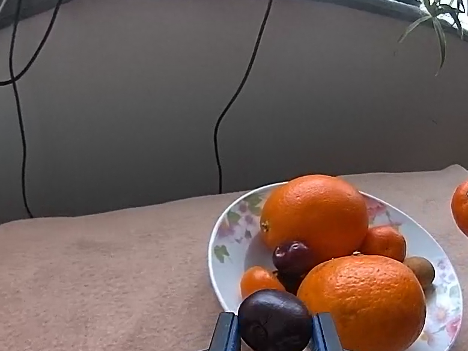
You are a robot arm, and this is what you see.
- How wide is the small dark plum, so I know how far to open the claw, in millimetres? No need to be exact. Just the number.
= 25
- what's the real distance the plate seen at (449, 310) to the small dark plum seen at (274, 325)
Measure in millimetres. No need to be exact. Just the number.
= 169
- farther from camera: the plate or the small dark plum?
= plate
